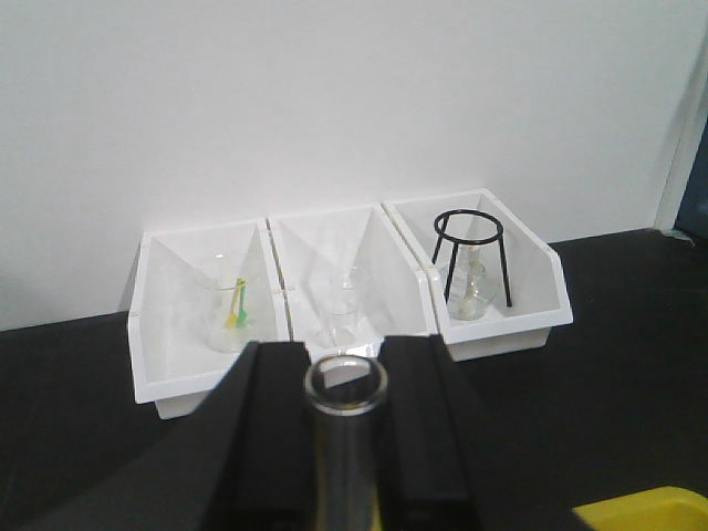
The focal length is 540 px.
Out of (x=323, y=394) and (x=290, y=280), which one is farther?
(x=290, y=280)

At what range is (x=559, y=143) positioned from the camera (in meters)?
0.777

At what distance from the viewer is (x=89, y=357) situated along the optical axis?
666mm

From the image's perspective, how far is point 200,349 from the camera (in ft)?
2.181

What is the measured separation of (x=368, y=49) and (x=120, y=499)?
2.092 feet

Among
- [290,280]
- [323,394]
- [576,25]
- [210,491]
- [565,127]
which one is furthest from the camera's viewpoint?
[565,127]

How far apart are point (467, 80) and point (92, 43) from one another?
439mm

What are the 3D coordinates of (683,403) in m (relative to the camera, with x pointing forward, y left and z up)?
(0.584, -0.363, -0.169)

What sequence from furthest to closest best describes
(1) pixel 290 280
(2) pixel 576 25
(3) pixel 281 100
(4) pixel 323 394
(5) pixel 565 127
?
(5) pixel 565 127
(2) pixel 576 25
(3) pixel 281 100
(1) pixel 290 280
(4) pixel 323 394

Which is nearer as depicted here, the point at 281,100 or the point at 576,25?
the point at 281,100

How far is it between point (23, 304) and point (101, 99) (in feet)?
0.966

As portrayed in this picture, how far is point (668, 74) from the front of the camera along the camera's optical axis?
30.09 inches

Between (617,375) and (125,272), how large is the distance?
61.4 cm

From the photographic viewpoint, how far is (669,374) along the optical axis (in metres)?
0.622

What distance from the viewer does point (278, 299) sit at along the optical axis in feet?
1.879

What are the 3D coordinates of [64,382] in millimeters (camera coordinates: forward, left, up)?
(632, 320, -159)

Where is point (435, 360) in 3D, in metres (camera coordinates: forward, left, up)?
(0.108, -0.019, -0.023)

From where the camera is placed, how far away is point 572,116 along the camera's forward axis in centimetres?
76.1

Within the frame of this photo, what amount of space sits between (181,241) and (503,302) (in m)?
0.425

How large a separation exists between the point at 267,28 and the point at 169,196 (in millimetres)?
235

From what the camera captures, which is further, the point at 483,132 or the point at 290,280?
the point at 483,132

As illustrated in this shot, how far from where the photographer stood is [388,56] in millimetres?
656

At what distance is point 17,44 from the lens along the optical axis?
55.9 centimetres
